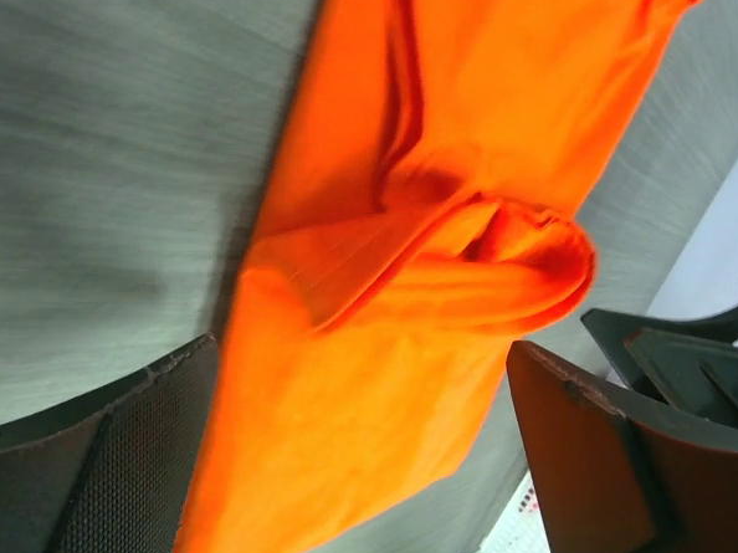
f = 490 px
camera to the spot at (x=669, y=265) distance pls Somewhere near 64 cm.
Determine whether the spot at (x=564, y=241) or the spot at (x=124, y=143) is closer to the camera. The spot at (x=124, y=143), it seems.
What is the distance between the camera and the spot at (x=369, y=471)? That's 26 cm.
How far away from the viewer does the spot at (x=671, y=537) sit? The camera is 7 cm from the spot at (x=671, y=537).
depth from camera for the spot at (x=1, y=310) Somewhere near 13 cm.
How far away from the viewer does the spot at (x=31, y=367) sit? About 14 cm from the camera.
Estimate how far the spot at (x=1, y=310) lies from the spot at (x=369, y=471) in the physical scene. Best guess: 19 cm.
